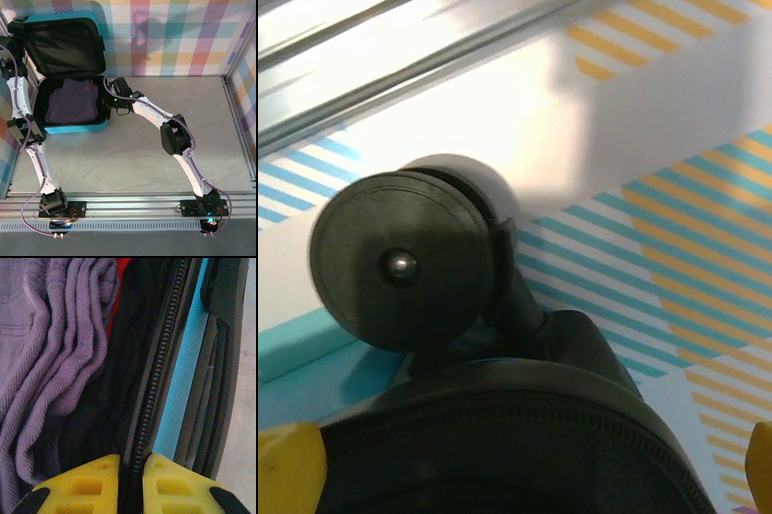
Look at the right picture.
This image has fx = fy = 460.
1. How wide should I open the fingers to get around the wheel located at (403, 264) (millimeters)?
58 mm
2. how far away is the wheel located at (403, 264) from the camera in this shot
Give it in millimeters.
145 mm
